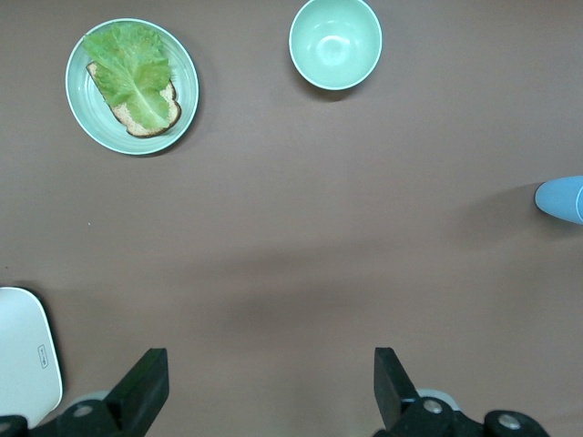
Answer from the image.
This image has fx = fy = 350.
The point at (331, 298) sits 620 millimetres from the camera.
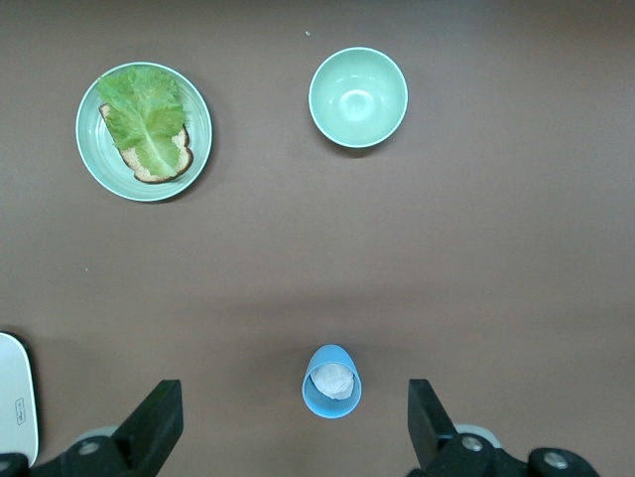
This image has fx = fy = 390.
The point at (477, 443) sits 102 millimetres from the camera.
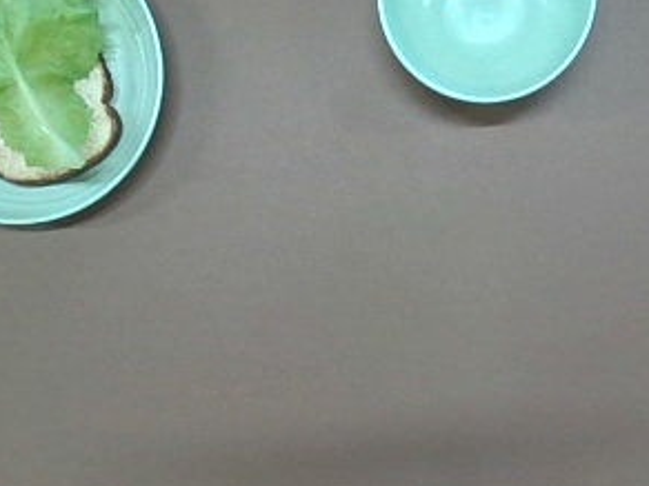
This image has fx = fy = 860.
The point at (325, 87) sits 601 millimetres from the camera.
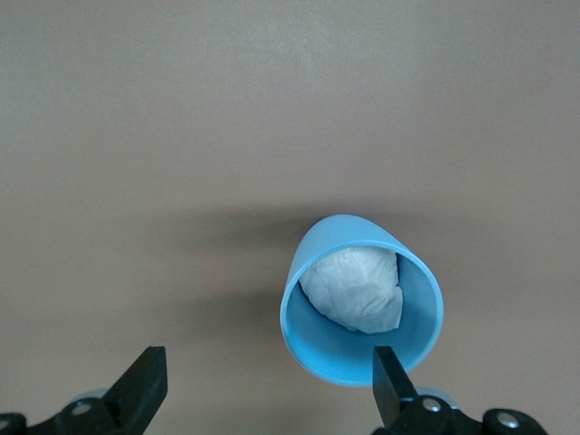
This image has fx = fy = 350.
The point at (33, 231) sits 268 millimetres from the camera.
